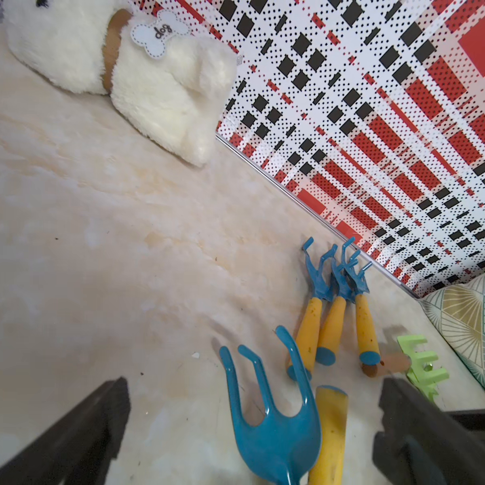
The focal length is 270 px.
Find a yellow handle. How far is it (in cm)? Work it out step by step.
Position in the image: (365, 327)
Opposite edges: (361, 294), (371, 365)
Apparent size = √((371 - 361)² + (365 - 294)²) = 72 px
Real size ≈ 10.0 cm
Distance from the camera = focal length × real size / apparent size = 270 × 10.0 / 72 = 37.5 cm
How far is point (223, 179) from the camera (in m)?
0.395
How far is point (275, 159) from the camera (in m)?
0.529
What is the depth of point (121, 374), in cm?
19.3
